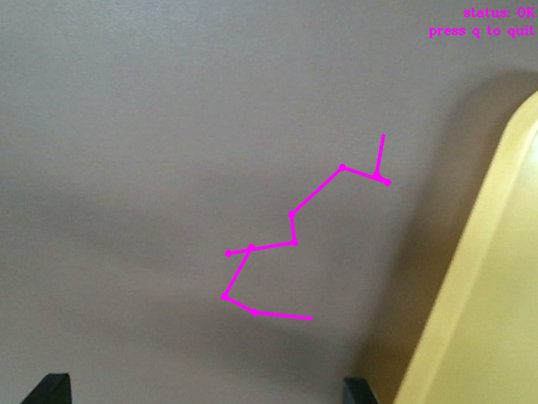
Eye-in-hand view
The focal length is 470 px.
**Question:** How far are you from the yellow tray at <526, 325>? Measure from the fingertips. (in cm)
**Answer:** 20.5 cm

